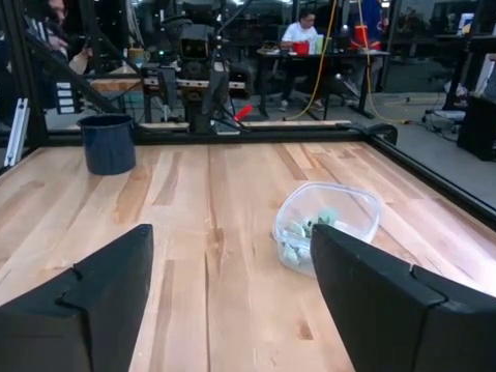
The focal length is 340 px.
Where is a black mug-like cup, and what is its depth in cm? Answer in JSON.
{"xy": [108, 144], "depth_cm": 57.8}
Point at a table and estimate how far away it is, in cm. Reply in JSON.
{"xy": [208, 218], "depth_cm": 46.0}
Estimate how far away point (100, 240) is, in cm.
41.4
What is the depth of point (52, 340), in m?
0.048
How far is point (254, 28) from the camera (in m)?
3.557
